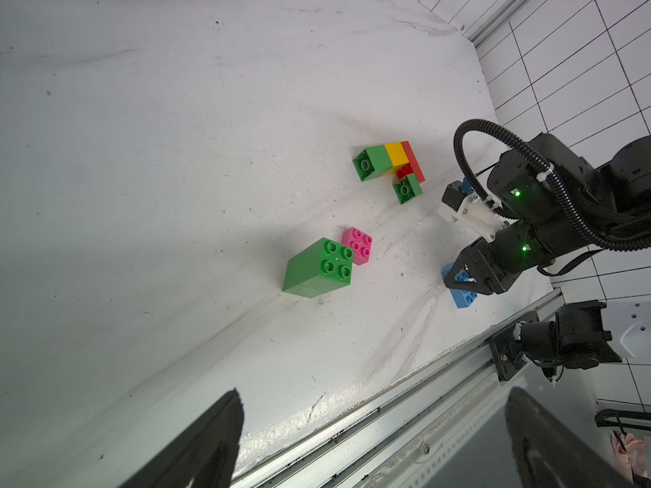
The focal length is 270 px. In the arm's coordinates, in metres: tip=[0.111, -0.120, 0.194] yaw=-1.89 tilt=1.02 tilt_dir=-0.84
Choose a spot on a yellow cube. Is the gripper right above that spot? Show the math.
Yellow cube: at (396, 153)
Spot straight below the gripper: (227, 375)
Gap right in the image ≈ 0.174 m
Gap up in the image ≈ 0.268 m
Image right, in the arm's axes = (cos(yaw), sin(yaw)) = (cos(-1.89), sin(-1.89)) = (-0.314, -0.949)
Image up, in the arm's axes = (-sin(yaw), cos(yaw)) = (0.949, -0.314)
Move = gap right · image right + gap up · image up = 0.174 · (-0.314, -0.949) + 0.268 · (0.949, -0.314) = (0.200, -0.249) m
New position = tip + move = (0.111, -0.120) + (0.200, -0.249) = (0.311, -0.369) m
Length of the move = √(0.200² + (-0.249)²) = 0.319 m
Lined up (within 0.02 m)? 0.319 ≥ 0.02, so no
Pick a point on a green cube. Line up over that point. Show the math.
Green cube: at (371, 163)
Spot straight below the gripper: (227, 375)
Gap right in the image ≈ 0.131 m
Gap up in the image ≈ 0.237 m
Image right, in the arm's axes = (cos(yaw), sin(yaw)) = (cos(-1.89), sin(-1.89)) = (-0.314, -0.949)
Image up, in the arm's axes = (-sin(yaw), cos(yaw)) = (0.949, -0.314)
Move = gap right · image right + gap up · image up = 0.131 · (-0.314, -0.949) + 0.237 · (0.949, -0.314) = (0.184, -0.199) m
New position = tip + move = (0.111, -0.120) + (0.184, -0.199) = (0.295, -0.319) m
Length of the move = √(0.184² + (-0.199)²) = 0.271 m
Lined up already (within 0.02 m)? 0.271 ≥ 0.02, so no
